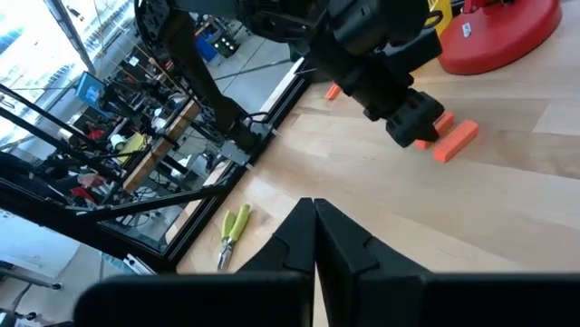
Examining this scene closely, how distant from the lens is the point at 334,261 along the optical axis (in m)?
0.076

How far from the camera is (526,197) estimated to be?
280mm

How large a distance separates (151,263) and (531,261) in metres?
0.680

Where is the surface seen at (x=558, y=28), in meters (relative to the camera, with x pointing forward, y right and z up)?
(0.367, 0.339, 0.166)

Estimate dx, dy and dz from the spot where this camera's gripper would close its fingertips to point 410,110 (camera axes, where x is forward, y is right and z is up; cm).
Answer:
(20.2, 11.8, 7.3)

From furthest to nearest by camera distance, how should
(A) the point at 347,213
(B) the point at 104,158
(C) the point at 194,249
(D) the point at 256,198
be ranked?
(B) the point at 104,158, (C) the point at 194,249, (D) the point at 256,198, (A) the point at 347,213

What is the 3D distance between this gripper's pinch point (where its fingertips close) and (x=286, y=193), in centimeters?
45.3

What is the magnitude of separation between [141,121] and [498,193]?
2.283 meters

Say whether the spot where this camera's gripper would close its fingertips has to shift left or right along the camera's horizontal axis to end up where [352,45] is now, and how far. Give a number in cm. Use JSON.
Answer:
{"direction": "right", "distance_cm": 5.2}

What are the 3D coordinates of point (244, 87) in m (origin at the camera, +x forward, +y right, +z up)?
(4.454, -0.670, 1.117)

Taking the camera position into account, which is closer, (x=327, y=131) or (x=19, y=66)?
(x=327, y=131)

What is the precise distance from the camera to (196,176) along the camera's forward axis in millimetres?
3095

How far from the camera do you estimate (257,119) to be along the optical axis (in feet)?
2.748

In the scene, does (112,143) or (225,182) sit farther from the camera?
(112,143)

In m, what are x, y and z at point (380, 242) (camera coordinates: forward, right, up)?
(0.072, 0.022, -0.020)

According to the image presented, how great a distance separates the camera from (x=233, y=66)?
5590 millimetres

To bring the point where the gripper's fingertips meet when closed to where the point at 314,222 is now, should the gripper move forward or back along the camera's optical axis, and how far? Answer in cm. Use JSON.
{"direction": "back", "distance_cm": 2.6}

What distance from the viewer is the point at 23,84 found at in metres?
4.044

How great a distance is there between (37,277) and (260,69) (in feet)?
15.833

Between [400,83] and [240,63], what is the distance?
5453mm

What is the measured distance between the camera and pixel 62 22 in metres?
4.028

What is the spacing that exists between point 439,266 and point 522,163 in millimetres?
136

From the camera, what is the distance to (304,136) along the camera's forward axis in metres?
0.644

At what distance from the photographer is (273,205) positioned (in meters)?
0.568

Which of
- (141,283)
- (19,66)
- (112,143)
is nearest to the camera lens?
(141,283)

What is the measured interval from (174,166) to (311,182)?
2.960 meters

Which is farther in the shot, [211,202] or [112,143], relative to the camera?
[112,143]
